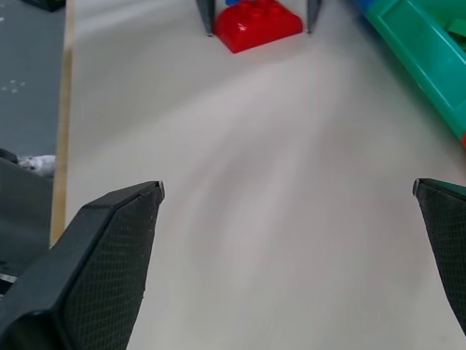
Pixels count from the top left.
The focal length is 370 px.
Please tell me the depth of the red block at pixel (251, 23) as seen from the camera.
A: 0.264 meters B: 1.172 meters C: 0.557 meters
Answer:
A
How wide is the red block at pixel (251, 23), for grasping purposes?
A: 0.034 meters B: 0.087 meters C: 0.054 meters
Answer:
A
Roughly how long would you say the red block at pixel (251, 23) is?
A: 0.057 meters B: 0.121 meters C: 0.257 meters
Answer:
A
